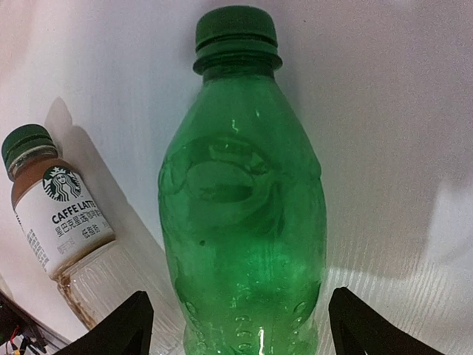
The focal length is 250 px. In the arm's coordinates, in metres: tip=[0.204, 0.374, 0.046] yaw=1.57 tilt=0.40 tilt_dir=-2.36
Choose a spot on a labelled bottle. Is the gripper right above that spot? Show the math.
Labelled bottle: at (75, 245)
Going straight down, the gripper lands at: (240, 306)
Offset right in the picture ~ -0.088 m
Offset up in the picture ~ 0.015 m
Picture right, in the arm's axes = (cos(yaw), sin(yaw)) = (cos(1.57), sin(1.57)) = (0.001, 1.000)
Picture up, in the arm's axes = (-sin(yaw), cos(yaw)) = (-1.000, 0.001)
Move = offset right * picture right + offset up * picture up = -0.088 * (0.001, 1.000) + 0.015 * (-1.000, 0.001) = (-0.015, -0.088) m
New position = tip + move = (0.204, 0.374) + (-0.015, -0.088) = (0.189, 0.286) m
Length of the move = sqrt((-0.015)**2 + (-0.088)**2) = 0.089 m
Lined up (within 0.02 m)? 0.089 >= 0.02, so no
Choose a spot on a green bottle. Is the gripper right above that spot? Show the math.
Green bottle: at (242, 203)
Going straight down, the gripper lands at: (240, 306)
Offset right in the picture ~ 0.005 m
Offset up in the picture ~ 0.048 m
Picture right, in the arm's axes = (cos(yaw), sin(yaw)) = (cos(1.57), sin(1.57)) = (0.001, 1.000)
Picture up, in the arm's axes = (-sin(yaw), cos(yaw)) = (-1.000, 0.001)
Move = offset right * picture right + offset up * picture up = 0.005 * (0.001, 1.000) + 0.048 * (-1.000, 0.001) = (-0.048, 0.005) m
New position = tip + move = (0.204, 0.374) + (-0.048, 0.005) = (0.156, 0.379) m
Length of the move = sqrt((-0.048)**2 + 0.005**2) = 0.048 m
Lined up (within 0.02 m)? 0.048 >= 0.02, so no
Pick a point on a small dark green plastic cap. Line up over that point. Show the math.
Small dark green plastic cap: at (28, 137)
Going straight down, the gripper lands at: (240, 306)
Offset right in the picture ~ -0.138 m
Offset up in the picture ~ 0.075 m
Picture right, in the arm's axes = (cos(yaw), sin(yaw)) = (cos(1.57), sin(1.57)) = (0.001, 1.000)
Picture up, in the arm's axes = (-sin(yaw), cos(yaw)) = (-1.000, 0.001)
Move = offset right * picture right + offset up * picture up = -0.138 * (0.001, 1.000) + 0.075 * (-1.000, 0.001) = (-0.075, -0.138) m
New position = tip + move = (0.204, 0.374) + (-0.075, -0.138) = (0.129, 0.236) m
Length of the move = sqrt((-0.075)**2 + (-0.138)**2) = 0.157 m
Lined up to begin with (within 0.02 m)? 0.157 >= 0.02, so no
